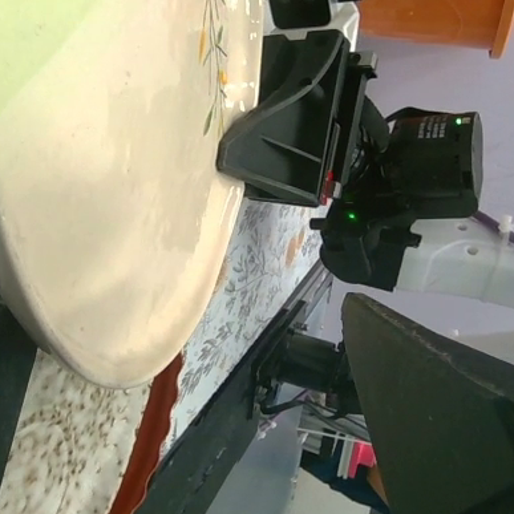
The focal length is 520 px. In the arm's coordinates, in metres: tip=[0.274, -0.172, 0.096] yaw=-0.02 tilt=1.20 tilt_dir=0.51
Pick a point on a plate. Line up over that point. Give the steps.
Plate: at (97, 41)
Spot straight below the gripper: (115, 284)
Error right in the image ≈ 0.000 m
Error up in the image ≈ 0.069 m
Image right, in the arm's axes = (cos(yaw), sin(yaw)) = (cos(-0.02), sin(-0.02)) = (1.000, -0.020)
Image up, in the arm's axes = (-sin(yaw), cos(yaw)) = (0.020, 1.000)
Move = error right × image right + error up × image up = 0.000 × (1.000, -0.020) + 0.069 × (0.020, 1.000) = (0.001, 0.069) m
Target = tip + move = (0.274, -0.172) + (0.001, 0.069) = (0.275, -0.103) m
Distance to move = √(0.001² + 0.069²) = 0.069 m
Lined up already (within 0.02 m)? 0.069 ≥ 0.02, so no
